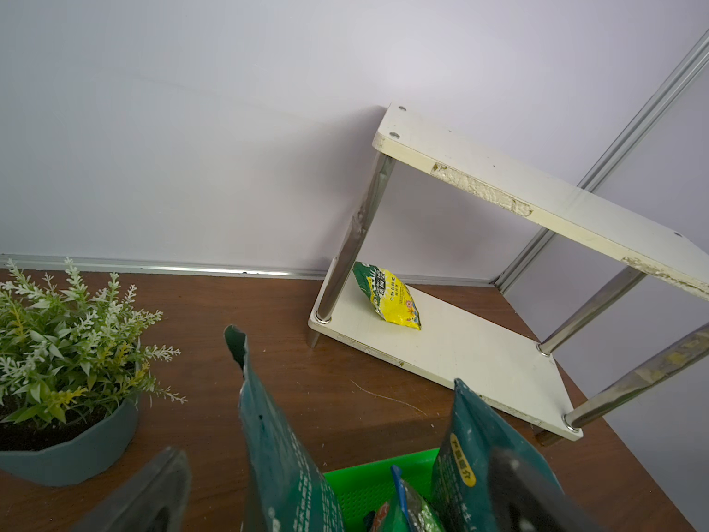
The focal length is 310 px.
Q1. In which horizontal direction must the small potted plant be translated to be centred in the frame?
A1. right

Q2. To get to the small potted plant, does the yellow fertilizer bag seen at 389,296 need to travel up or down in the frame?
A2. down

Q3. Imagine someone sliding the small potted plant over to the yellow fertilizer bag seen at 389,296. Right or left, in the image?
A3. right

Q4. The small potted plant is staying where it is; to get the yellow fertilizer bag seen at 389,296 there, must it go farther from the camera or closer to it?
A4. closer

